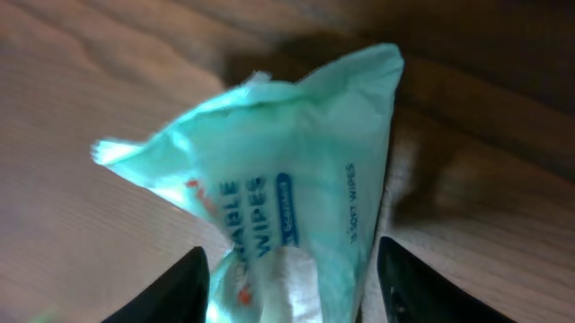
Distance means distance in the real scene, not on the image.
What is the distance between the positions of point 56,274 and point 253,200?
202 millimetres

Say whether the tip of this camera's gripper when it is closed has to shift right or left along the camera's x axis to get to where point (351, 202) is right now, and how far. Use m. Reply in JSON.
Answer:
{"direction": "right", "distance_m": 0.022}

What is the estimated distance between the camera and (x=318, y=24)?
8.9 centimetres

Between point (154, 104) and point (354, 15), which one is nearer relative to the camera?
point (354, 15)

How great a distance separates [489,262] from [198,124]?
0.345 feet

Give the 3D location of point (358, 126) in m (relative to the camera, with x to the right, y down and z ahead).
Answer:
(0.022, -0.010, 0.087)

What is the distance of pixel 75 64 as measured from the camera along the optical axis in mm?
125

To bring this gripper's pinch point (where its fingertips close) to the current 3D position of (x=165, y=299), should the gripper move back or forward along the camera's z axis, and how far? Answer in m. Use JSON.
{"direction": "back", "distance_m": 0.032}

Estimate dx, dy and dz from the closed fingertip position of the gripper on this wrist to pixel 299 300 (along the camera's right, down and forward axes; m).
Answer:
(0.006, 0.019, 0.017)

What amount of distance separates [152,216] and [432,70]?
137 millimetres

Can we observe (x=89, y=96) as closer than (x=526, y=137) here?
No

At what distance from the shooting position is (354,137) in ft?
0.29

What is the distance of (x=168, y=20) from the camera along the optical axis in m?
0.10

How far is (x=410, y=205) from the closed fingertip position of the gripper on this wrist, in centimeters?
4.8

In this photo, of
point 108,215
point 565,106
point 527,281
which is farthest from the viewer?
point 108,215

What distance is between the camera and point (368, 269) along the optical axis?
0.370ft

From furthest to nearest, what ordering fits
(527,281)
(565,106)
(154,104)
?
1. (154,104)
2. (527,281)
3. (565,106)

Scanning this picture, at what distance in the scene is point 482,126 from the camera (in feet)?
0.28

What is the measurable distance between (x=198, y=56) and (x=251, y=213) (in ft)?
0.20

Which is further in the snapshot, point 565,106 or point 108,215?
point 108,215

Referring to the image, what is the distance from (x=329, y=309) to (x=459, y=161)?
71 mm

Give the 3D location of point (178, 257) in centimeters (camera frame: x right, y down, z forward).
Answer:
(-5.6, 5.1, 15.2)

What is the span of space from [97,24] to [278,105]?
8.8 centimetres

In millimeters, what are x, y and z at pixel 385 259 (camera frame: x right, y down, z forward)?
(29, 29, 84)

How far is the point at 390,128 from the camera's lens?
0.305 ft

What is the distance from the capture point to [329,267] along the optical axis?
0.10 meters

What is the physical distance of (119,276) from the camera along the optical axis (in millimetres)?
176
